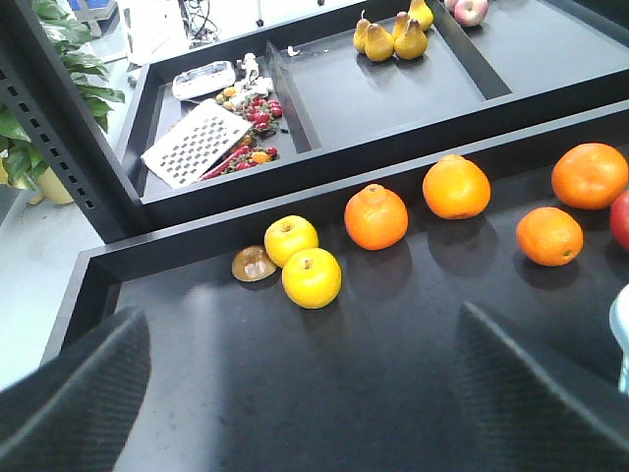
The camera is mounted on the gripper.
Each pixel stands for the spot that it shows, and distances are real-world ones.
- Based on this photo, what's the distance between point x=279, y=264 and point x=287, y=404? Use a full sentence.
- The distance separating point x=279, y=264 and point x=287, y=404 is roughly 20.7cm.
- What's the distance from my viewpoint to point x=529, y=428? Use a full sentence.
- Point x=529, y=428 has a depth from the camera of 8.5cm.
- So which is further, point x=248, y=342 or point x=252, y=173? Use a full sentence.
- In terms of distance to the camera, between point x=248, y=342 and point x=252, y=173 the larger belongs to point x=252, y=173.
- Let me know the depth of point x=287, y=404. Use a full sentence.
- The distance between the camera and point x=287, y=404 comes out to 58.6cm.
- is the camera less than 70cm away from point x=367, y=115
- no
- Tell me the distance from the camera to point x=279, y=264. Use a full sentence.
- The scene depth at point x=279, y=264 is 72.3cm.
- So how far away from us is point x=566, y=134 in this picture? Use a full sentence.
- The camera is separated from point x=566, y=134 by 76.0cm.
